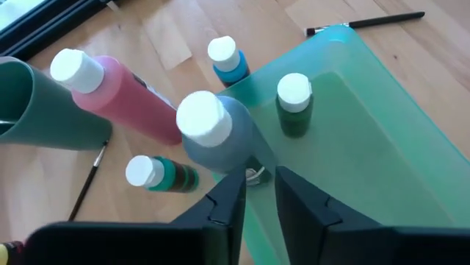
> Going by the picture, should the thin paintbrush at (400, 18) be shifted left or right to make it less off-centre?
left
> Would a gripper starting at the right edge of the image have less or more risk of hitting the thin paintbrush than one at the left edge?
more
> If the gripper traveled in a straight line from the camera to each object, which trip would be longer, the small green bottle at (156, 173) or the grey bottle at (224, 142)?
the small green bottle
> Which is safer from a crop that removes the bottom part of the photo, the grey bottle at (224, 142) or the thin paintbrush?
the thin paintbrush
